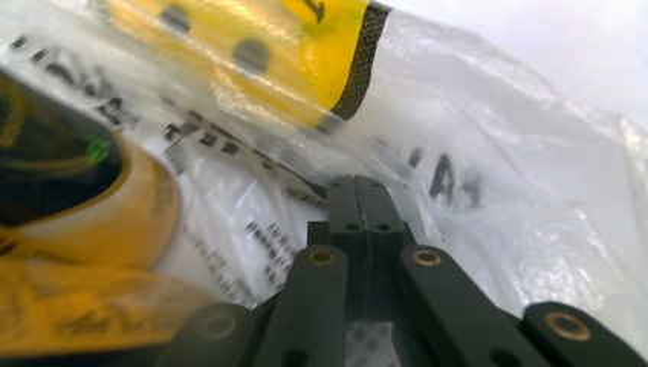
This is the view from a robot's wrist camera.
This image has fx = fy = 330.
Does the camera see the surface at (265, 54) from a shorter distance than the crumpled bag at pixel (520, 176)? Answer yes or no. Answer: no
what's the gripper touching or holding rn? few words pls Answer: clear printed plastic
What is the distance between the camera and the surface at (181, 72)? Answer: 13.0 cm
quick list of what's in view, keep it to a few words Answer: black gripper, clear plastic with black print, yellow packaging, yellow-and-dark packaged item, white surface
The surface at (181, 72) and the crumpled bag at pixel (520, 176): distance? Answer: 12.6 cm
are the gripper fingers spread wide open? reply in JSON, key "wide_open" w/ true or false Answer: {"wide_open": false}
